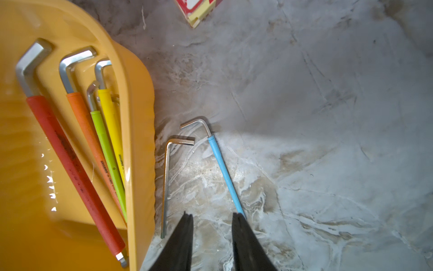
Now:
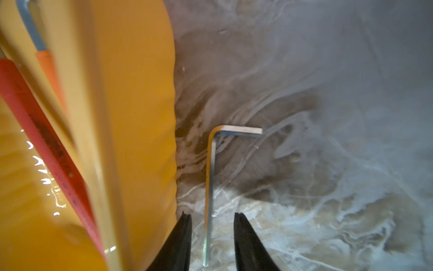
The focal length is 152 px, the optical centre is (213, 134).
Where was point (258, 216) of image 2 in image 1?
[196, 196]
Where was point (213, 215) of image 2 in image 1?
[168, 198]
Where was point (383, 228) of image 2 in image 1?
[260, 198]
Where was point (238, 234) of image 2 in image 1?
on the gripper
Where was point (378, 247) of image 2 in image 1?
[260, 210]
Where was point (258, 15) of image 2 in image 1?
[190, 86]
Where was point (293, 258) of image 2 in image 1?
[219, 224]
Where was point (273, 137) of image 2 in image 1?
[201, 146]
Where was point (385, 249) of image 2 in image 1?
[264, 211]
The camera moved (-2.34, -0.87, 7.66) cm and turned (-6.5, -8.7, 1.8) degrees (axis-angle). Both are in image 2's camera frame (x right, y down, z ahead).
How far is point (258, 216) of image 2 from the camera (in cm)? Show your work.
Same point in image 1: (196, 196)
Lens distortion: small, but non-square pixels can throw off triangulation
Estimated depth: about 11.2 cm
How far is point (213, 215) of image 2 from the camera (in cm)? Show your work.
Same point in image 1: (168, 198)
Lens distortion: small, but non-square pixels can throw off triangulation
Estimated depth: about 12.2 cm
